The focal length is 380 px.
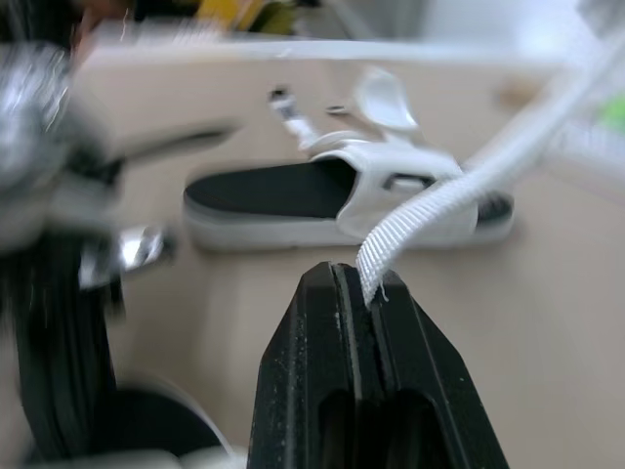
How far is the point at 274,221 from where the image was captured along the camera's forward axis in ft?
0.821

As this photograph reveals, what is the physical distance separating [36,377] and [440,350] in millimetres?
157

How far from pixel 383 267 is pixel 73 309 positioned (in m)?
0.140

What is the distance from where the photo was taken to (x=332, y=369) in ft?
0.188

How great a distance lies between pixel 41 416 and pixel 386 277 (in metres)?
0.149

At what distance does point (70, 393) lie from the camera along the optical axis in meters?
0.147

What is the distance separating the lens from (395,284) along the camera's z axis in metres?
0.075

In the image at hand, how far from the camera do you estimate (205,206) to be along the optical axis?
0.821 feet

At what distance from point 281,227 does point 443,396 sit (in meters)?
0.202

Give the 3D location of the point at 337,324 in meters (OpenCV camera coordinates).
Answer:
(0.004, 0.015, 0.064)

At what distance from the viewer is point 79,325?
0.155 metres

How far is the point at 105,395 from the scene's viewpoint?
157 mm

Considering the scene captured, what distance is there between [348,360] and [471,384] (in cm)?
2.0

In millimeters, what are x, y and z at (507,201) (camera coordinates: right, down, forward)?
(153, -27, 297)

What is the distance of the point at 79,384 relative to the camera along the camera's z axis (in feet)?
0.491

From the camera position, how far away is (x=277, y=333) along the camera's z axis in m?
0.066

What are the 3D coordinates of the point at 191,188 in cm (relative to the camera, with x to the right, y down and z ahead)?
(-8.6, -3.3, 26.3)
